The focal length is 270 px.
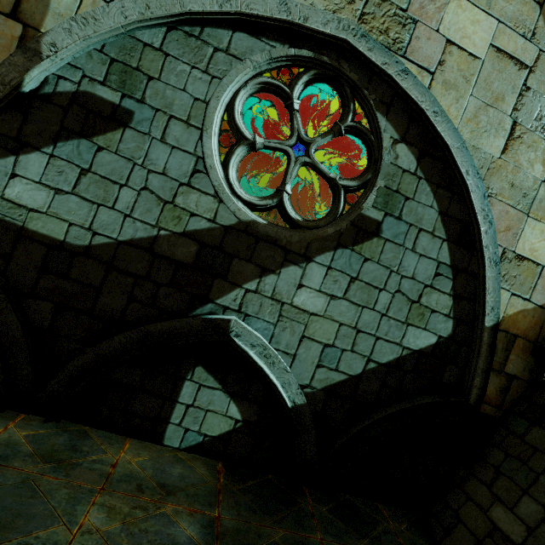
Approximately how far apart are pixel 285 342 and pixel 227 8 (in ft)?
16.6

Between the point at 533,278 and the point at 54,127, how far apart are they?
8137mm

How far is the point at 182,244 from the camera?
4109 mm

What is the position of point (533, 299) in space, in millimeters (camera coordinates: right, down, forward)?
(4759, 489, 4969)

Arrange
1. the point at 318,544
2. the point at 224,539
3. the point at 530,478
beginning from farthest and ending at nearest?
the point at 530,478 > the point at 318,544 > the point at 224,539

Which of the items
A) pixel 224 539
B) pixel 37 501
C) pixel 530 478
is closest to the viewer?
pixel 37 501

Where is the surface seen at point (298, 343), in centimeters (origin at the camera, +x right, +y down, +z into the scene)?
(43, 116, 446)

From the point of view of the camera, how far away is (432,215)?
4664 mm

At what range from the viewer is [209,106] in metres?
4.06

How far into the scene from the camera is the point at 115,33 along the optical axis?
377 centimetres

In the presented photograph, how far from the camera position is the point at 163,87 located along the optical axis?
3.95m

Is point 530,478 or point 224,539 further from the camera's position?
point 530,478

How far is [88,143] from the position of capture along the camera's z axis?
152 inches

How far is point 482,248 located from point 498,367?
2.20 m

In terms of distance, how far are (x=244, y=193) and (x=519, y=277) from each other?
510 cm

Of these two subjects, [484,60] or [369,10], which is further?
[484,60]

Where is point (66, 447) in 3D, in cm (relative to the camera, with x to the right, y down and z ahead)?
(-263, 224, 349)

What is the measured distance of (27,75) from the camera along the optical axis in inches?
142

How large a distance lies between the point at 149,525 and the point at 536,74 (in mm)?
8744

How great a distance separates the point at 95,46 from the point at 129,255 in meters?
2.94

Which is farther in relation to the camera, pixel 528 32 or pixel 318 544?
pixel 528 32

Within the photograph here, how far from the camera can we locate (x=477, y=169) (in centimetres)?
464

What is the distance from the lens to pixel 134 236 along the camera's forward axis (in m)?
4.01
